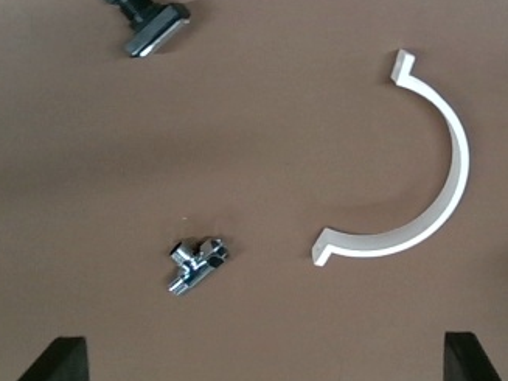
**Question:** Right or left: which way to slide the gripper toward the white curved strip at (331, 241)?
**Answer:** The white curved strip at (331, 241)? right.

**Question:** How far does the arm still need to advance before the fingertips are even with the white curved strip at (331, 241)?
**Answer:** 34.8 centimeters.

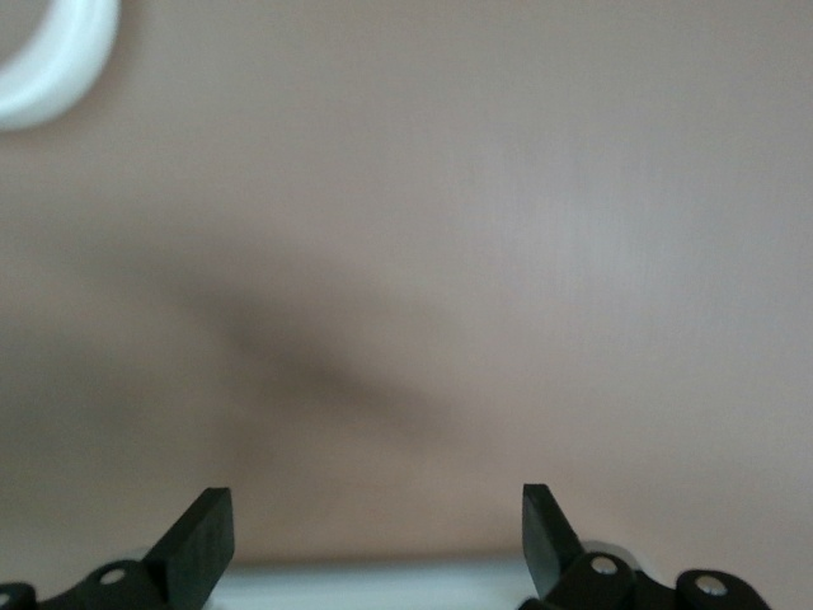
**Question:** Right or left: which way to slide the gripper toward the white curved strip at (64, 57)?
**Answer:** The white curved strip at (64, 57)? left.

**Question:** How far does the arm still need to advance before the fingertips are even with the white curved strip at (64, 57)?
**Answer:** 10.7 centimeters.

